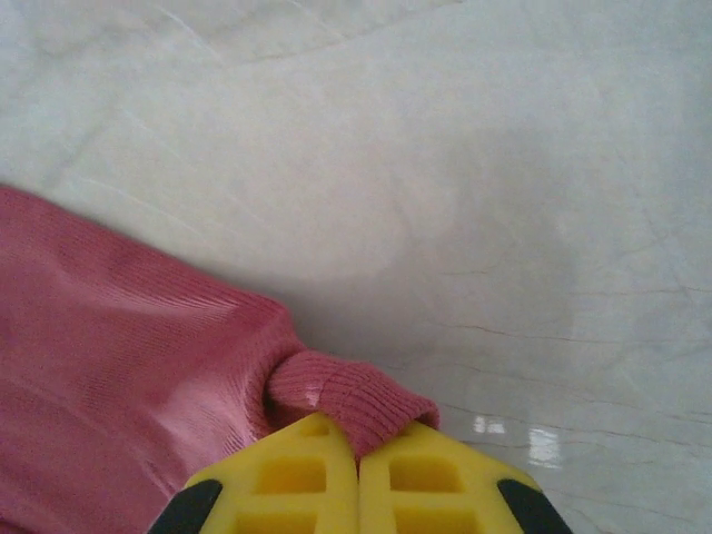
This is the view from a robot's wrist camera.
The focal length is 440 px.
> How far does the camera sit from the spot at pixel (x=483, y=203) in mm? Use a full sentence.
Relative to the camera, the spot at pixel (x=483, y=203) sits at a depth of 120 mm.
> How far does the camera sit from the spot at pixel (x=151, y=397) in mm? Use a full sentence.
Relative to the camera, the spot at pixel (x=151, y=397) sits at a depth of 160 mm.
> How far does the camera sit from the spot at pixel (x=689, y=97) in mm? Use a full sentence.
Relative to the camera, the spot at pixel (x=689, y=97) sits at a depth of 102 mm.
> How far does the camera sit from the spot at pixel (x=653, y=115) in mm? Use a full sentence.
Relative to the camera, the spot at pixel (x=653, y=115) sits at a depth of 104 mm.
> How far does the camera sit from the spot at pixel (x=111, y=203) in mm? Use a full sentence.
Relative to the camera, the spot at pixel (x=111, y=203) sits at a depth of 154 mm.
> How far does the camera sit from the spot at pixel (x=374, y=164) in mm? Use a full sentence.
Relative to the camera, the spot at pixel (x=374, y=164) sits at a depth of 126 mm.
